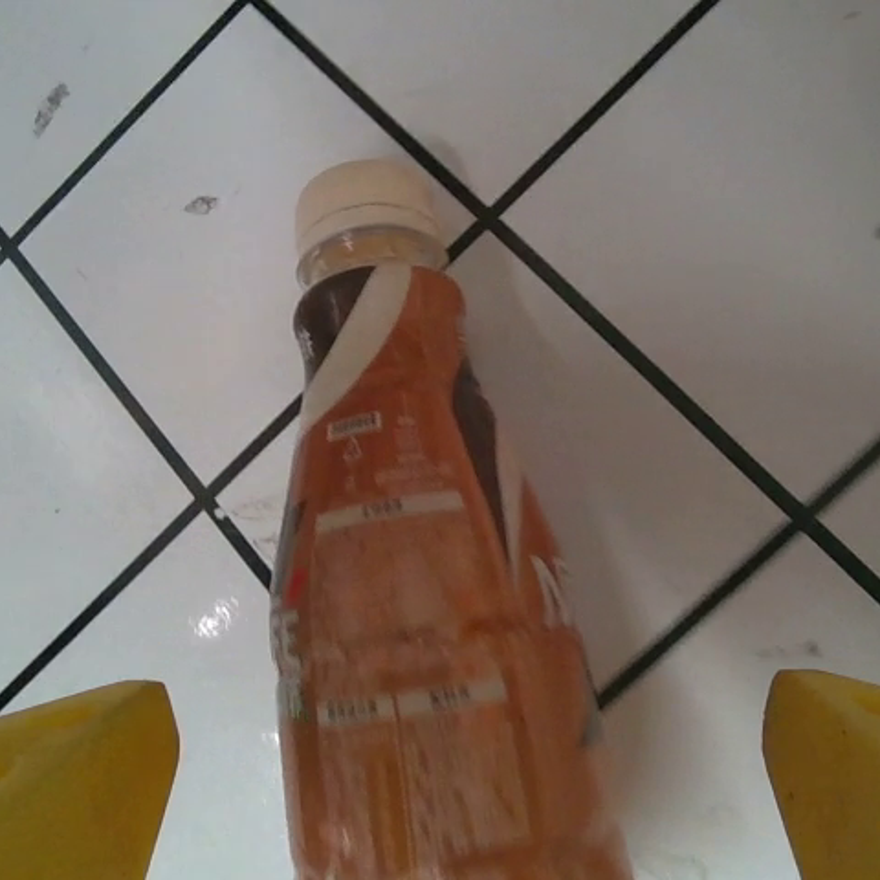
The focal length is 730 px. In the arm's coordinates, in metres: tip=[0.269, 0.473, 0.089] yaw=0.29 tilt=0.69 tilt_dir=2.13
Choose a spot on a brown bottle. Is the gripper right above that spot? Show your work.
Brown bottle: pixel (415, 624)
Spot straight below the gripper: (484, 700)
Error right in the picture ≈ -0.011 m
Error up in the picture ≈ 0.011 m
Picture right, in the arm's axes = (cos(yaw), sin(yaw)) = (cos(0.29), sin(0.29)) = (0.958, 0.286)
Picture up, in the arm's axes = (-sin(yaw), cos(yaw)) = (-0.286, 0.958)
Move = error right * picture right + error up * picture up = -0.011 * (0.958, 0.286) + 0.011 * (-0.286, 0.958) = (-0.014, 0.007) m
New position = tip + move = (0.269, 0.473) + (-0.014, 0.007) = (0.255, 0.480) m
Distance to move = sqrt((-0.014)^2 + 0.007^2) = 0.016 m
Lined up (within 0.02 m)? 0.016 < 0.02, so yes
